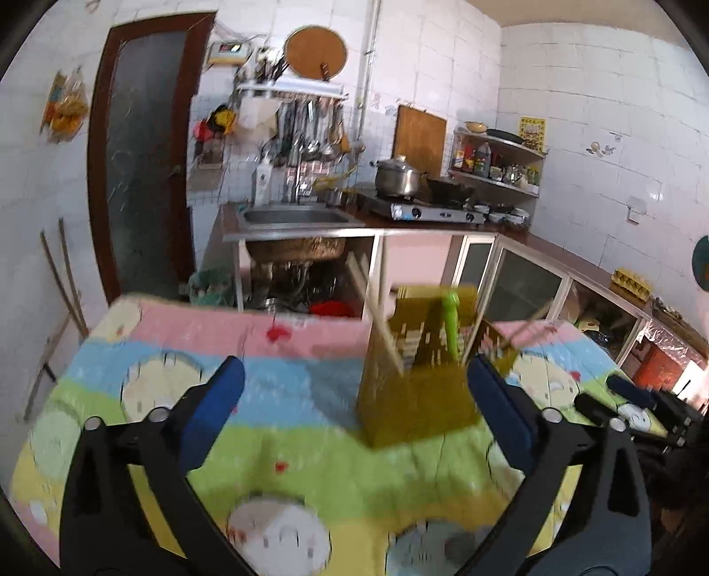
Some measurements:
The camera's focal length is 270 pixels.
pixel [575, 246] → pixel [496, 209] length (metres) = 0.72
pixel [212, 430] camera distance (metres) = 0.08
estimated 3D distance, pixel [292, 62] to pixel [293, 485] (metres) = 1.64
pixel [303, 121] vs pixel [293, 485] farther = pixel [303, 121]
